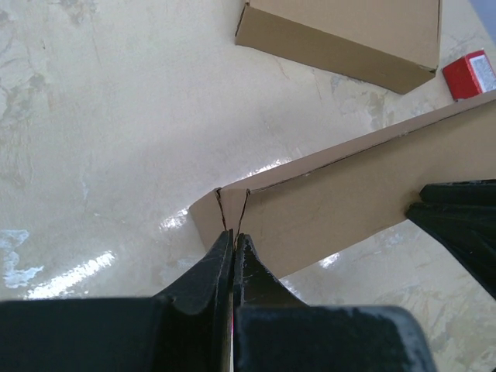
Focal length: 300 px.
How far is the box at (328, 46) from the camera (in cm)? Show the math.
Physical span ≈ 24.7 cm
Edges: (250, 46), (439, 46)
Apparent span = 439 - 250 = 189 px
Distance from the camera = focal length × physical span / apparent span = 300 × 24.7 / 189 = 39.2 cm
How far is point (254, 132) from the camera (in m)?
0.377
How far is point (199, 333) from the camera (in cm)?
4.6
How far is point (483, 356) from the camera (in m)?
0.411
